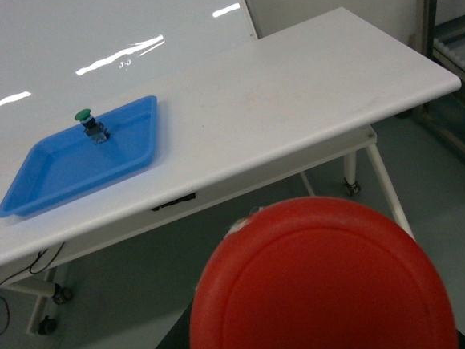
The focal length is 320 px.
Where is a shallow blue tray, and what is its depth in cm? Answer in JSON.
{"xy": [65, 165], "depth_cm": 71.0}
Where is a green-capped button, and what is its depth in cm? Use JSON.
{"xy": [84, 113], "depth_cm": 69.0}
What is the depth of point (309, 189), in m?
1.28
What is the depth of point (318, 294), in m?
0.07
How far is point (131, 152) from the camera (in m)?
0.66
